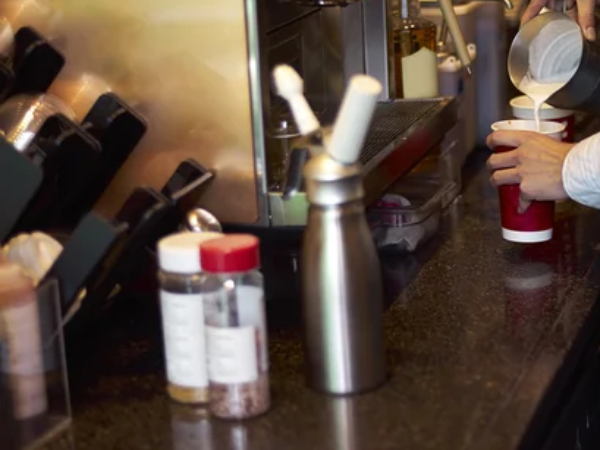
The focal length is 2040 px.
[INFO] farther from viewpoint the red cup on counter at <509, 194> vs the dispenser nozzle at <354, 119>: red cup on counter
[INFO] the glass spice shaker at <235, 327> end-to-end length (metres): 0.16
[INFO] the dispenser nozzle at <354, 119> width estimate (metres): 0.03
